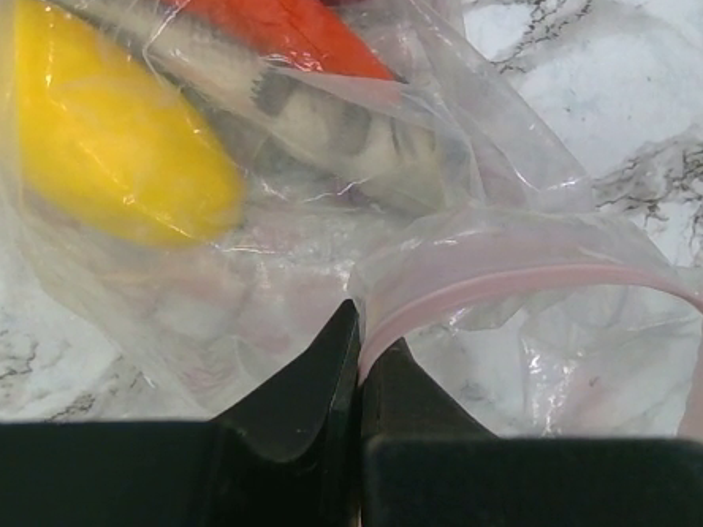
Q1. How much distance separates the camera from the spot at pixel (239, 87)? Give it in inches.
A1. About 10.1 in.

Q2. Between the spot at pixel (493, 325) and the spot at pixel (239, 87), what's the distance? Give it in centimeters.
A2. About 16.0 cm.

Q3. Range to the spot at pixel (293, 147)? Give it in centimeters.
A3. About 27.2 cm.

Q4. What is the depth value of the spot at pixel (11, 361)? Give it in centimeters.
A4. About 25.2 cm.

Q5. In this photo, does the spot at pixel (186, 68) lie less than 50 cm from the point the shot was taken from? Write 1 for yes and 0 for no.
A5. 1

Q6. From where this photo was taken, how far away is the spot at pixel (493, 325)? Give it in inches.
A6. About 11.8 in.

